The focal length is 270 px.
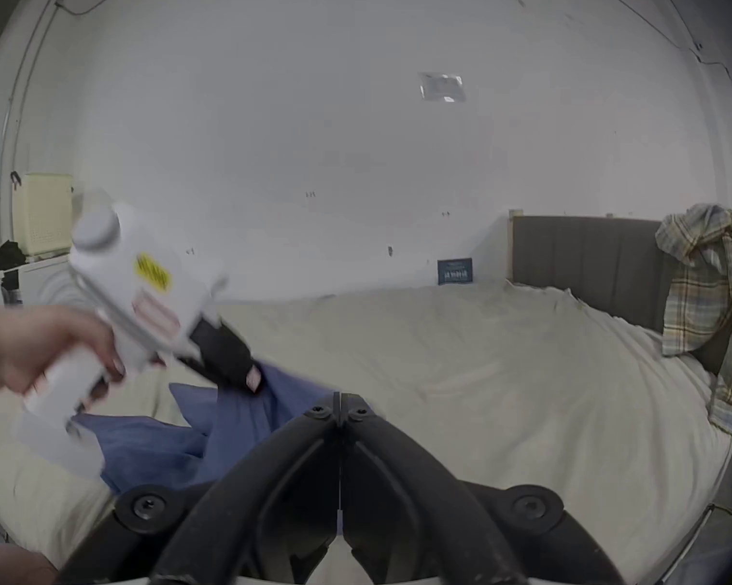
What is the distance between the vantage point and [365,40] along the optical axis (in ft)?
3.172

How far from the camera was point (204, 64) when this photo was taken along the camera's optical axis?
3.000 ft

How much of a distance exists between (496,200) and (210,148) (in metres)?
1.409

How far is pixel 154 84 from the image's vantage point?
901 mm

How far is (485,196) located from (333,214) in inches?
28.75

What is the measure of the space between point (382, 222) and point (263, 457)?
3.902 ft

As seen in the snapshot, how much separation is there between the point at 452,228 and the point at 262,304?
911 mm

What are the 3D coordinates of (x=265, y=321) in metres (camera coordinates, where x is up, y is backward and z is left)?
(-0.100, -0.868, 0.330)

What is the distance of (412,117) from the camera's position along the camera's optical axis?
1087mm

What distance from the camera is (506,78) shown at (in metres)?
1.048

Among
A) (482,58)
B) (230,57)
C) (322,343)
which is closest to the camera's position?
(322,343)

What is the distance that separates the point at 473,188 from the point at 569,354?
933 mm

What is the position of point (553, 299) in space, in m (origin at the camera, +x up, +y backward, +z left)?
(-0.033, -0.762, -0.607)

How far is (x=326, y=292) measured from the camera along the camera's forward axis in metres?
1.250

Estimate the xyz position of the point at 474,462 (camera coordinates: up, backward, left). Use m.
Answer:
(-0.230, -0.312, -0.151)

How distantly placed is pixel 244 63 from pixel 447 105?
3.380 feet

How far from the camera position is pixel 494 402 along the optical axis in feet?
1.389

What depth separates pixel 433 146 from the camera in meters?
1.127

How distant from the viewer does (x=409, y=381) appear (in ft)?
1.688

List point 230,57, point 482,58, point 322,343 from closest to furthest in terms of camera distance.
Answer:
point 322,343 → point 230,57 → point 482,58

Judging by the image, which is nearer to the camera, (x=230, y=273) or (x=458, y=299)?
(x=458, y=299)

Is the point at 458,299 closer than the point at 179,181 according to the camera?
Yes
